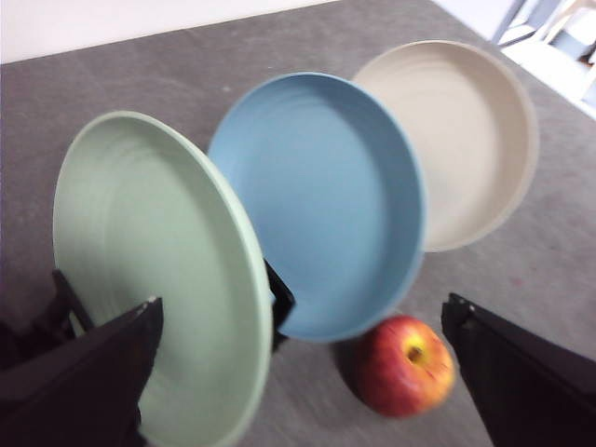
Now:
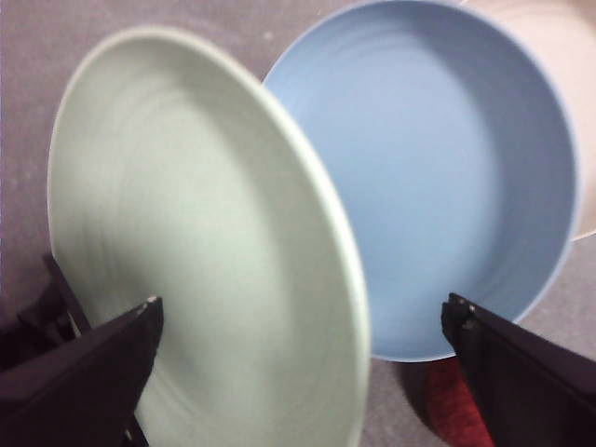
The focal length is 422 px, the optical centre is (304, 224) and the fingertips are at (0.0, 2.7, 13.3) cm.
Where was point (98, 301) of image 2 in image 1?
[95, 307]
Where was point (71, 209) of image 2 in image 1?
[71, 236]
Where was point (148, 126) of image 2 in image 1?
[127, 172]
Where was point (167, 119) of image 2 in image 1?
[141, 168]
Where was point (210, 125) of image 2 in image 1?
[172, 171]
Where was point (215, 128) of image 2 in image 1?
[175, 173]
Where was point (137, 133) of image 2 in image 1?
[119, 178]
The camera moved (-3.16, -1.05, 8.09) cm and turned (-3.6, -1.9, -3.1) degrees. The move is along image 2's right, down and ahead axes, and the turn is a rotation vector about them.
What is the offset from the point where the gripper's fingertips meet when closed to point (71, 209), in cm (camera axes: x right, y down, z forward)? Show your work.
In image 1: (71, 236)
Lens distortion: small, but the shift is too small to rely on once the turn is undone
Depth ≈ 22.6 cm
Right of the camera = (x - centre x) * depth / focal length = (71 - 304) * 22.6 / 422 = -12.5 cm
Down from the camera = (y - centre y) * depth / focal length = (209 - 224) * 22.6 / 422 = -0.8 cm
From the fingertips = (right, down, depth) - fingertips = (-12.5, -0.8, 22.6) - (0.0, 2.7, 13.3) = (-12.5, -3.5, 9.3) cm
Would the fingertips close on that exact spot? no
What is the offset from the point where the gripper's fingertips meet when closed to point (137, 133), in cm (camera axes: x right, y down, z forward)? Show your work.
In image 1: (119, 178)
Lens distortion: small
With the camera's turn undone = (119, 178) rotated by (3.6, 1.9, 3.1) degrees = (137, 142)
Shift in y = 142 - 133 = 9 px, too small to triangulate
Depth ≈ 20.5 cm
Right of the camera = (x - centre x) * depth / focal length = (137 - 304) * 20.5 / 422 = -8.1 cm
Down from the camera = (y - centre y) * depth / focal length = (133 - 224) * 20.5 / 422 = -4.4 cm
From the fingertips = (right, down, depth) - fingertips = (-8.1, -4.4, 20.5) - (0.0, 2.7, 13.3) = (-8.1, -7.1, 7.2) cm
Would the fingertips close on that exact spot? no
